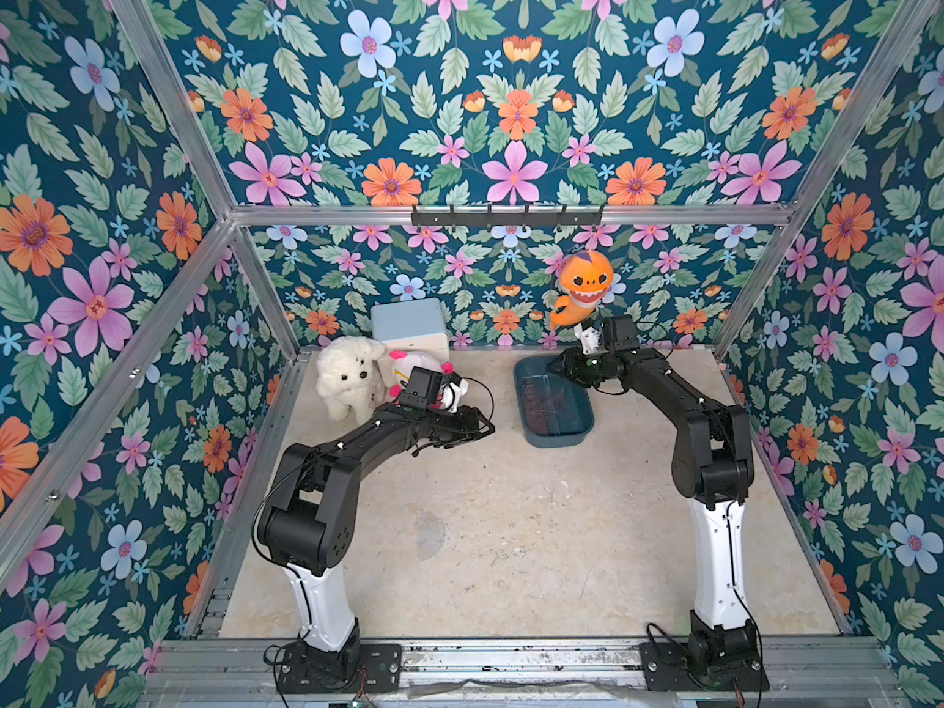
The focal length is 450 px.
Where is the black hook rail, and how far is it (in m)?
(526, 219), 0.939 m
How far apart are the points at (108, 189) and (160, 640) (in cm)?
74.8
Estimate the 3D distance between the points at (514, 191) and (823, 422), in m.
0.787
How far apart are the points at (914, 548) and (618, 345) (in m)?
0.568
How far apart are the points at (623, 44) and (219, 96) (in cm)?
70.1
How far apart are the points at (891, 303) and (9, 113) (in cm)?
128.4
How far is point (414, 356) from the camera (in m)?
0.971
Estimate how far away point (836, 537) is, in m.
0.874
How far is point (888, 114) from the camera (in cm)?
75.7
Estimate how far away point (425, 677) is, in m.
0.745
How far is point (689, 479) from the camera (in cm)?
63.6
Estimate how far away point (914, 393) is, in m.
0.718
